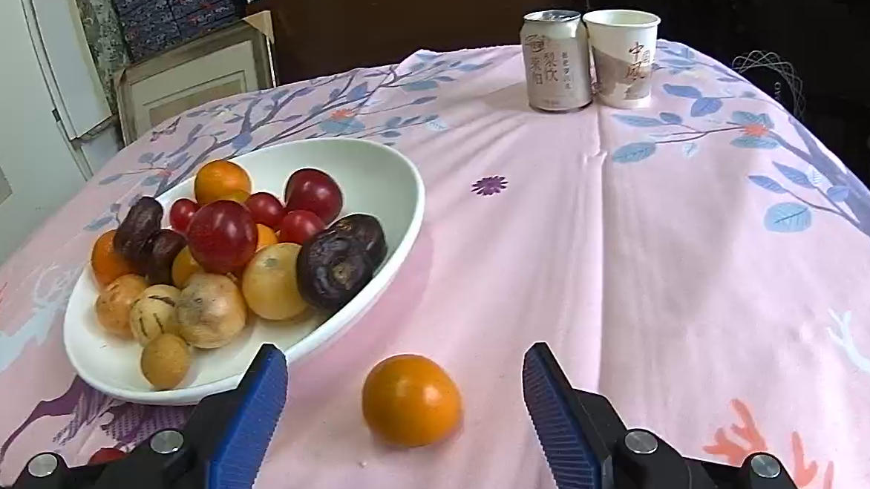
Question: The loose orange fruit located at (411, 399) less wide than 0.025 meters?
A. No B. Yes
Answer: A. No

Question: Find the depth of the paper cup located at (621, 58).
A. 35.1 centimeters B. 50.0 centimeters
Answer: A. 35.1 centimeters

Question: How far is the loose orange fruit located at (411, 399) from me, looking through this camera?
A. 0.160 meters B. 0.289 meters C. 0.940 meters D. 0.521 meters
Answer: A. 0.160 meters

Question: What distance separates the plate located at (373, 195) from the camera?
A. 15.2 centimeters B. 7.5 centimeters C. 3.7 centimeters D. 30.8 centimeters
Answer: D. 30.8 centimeters

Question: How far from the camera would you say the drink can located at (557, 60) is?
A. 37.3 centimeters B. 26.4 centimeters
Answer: A. 37.3 centimeters

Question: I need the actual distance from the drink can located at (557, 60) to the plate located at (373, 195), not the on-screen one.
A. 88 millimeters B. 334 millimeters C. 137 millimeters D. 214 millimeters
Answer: D. 214 millimeters

